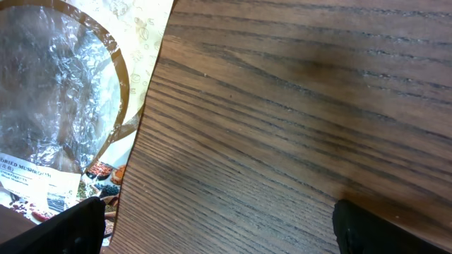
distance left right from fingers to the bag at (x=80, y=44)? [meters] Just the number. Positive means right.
-0.075
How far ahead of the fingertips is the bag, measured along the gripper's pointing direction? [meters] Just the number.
0.053
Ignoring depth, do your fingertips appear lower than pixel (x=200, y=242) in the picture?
no
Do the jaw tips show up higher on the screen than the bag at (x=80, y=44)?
no
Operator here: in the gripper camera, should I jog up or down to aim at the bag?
up
